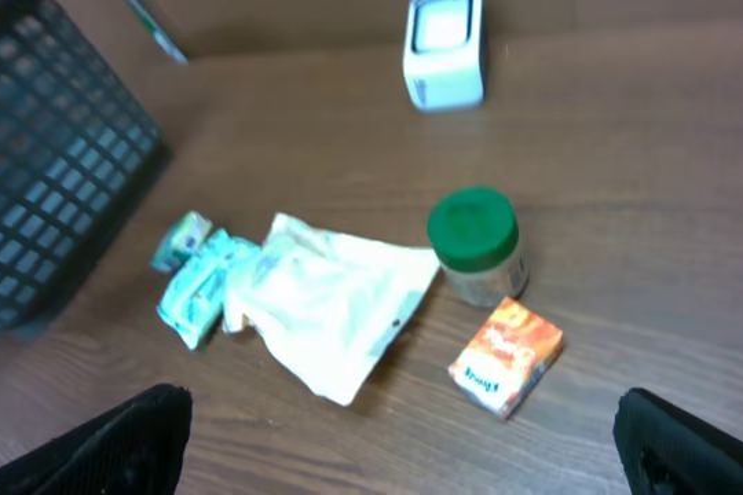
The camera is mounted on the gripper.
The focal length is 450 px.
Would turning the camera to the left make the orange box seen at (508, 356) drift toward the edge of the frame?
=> Yes
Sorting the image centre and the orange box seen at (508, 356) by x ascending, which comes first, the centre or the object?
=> The centre
